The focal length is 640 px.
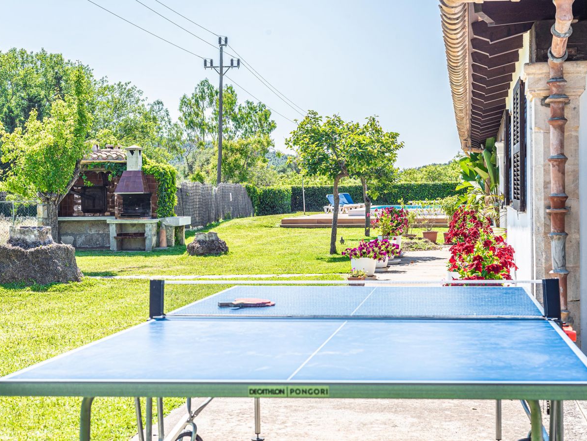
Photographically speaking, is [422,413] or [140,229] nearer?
[422,413]

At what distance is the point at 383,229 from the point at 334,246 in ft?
4.79

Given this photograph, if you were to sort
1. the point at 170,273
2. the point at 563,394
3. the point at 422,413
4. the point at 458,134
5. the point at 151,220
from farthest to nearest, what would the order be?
the point at 151,220, the point at 458,134, the point at 170,273, the point at 422,413, the point at 563,394

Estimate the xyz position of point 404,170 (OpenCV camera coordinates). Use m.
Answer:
(9.22, -4.13, 53.37)

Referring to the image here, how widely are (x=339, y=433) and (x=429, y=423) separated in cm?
69

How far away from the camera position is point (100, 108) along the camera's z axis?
165 feet

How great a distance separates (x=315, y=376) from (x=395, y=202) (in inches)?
1555

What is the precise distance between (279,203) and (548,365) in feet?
129

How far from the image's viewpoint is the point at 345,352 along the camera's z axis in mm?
3048

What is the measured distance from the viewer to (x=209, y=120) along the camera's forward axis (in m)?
61.9

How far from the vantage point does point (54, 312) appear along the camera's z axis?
32.1 feet

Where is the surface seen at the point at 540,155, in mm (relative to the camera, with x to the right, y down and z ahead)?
(2286, -600, 5945)

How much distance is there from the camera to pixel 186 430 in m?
3.83

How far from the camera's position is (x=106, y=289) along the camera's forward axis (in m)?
12.0

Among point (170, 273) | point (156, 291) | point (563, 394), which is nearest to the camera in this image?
point (563, 394)

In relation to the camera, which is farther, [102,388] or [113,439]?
[113,439]

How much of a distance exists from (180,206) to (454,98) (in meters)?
15.9

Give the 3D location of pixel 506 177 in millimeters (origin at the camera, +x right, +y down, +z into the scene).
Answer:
(3248, -654, 9807)

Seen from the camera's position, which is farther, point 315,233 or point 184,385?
point 315,233

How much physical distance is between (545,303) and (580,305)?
96.2 inches

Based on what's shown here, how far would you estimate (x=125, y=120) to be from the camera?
51.1m

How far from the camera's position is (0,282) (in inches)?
479

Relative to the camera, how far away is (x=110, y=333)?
26.2 feet
